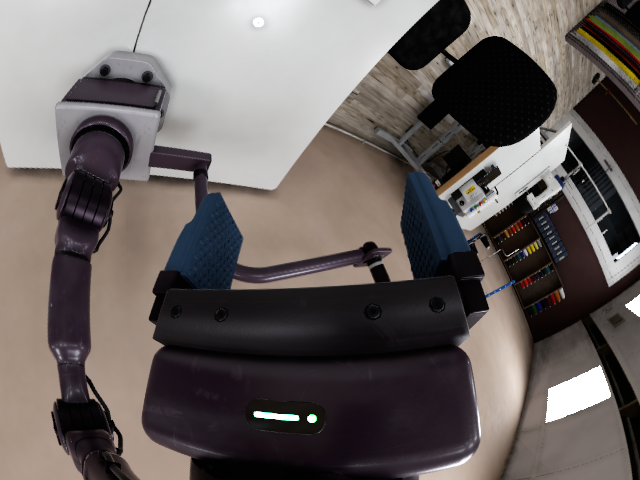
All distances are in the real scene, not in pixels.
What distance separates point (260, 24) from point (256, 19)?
15 mm

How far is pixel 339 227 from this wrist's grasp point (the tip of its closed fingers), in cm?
91.0

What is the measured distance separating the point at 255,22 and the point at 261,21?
0.48 inches

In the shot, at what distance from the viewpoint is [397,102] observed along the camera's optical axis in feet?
5.287

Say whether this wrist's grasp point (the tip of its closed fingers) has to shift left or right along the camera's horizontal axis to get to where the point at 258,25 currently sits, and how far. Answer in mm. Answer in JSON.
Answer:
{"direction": "left", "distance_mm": 122}

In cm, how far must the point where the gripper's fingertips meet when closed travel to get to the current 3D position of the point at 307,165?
108.0

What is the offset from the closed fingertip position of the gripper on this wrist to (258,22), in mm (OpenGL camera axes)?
(-121, 421, -220)

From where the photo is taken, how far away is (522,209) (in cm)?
237.6

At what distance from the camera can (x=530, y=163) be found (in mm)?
1395

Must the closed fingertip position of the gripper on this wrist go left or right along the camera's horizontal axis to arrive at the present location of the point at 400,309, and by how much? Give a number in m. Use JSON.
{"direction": "right", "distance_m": 0.024}

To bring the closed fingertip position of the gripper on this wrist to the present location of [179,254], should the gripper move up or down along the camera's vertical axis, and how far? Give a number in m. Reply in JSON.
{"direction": "down", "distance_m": 0.023}

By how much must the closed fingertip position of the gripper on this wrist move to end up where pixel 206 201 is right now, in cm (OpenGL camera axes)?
(-5.5, 0.3, 1.4)

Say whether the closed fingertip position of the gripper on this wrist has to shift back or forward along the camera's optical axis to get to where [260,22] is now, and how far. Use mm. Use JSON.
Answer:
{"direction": "forward", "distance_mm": 221}

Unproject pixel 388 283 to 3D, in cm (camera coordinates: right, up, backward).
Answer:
(1.9, -1.2, -6.7)

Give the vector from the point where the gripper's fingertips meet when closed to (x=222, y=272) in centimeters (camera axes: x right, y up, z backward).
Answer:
(-4.7, -3.4, 1.1)

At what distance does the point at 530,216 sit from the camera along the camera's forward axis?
2718mm

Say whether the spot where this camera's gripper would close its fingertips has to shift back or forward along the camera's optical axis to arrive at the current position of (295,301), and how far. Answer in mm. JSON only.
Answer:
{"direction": "back", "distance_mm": 63}

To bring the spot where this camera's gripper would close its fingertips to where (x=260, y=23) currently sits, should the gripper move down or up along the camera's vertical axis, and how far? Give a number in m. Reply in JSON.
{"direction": "up", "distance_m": 0.420}

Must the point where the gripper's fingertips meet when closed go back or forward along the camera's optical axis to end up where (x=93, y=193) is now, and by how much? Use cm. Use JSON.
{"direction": "forward", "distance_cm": 10.0}
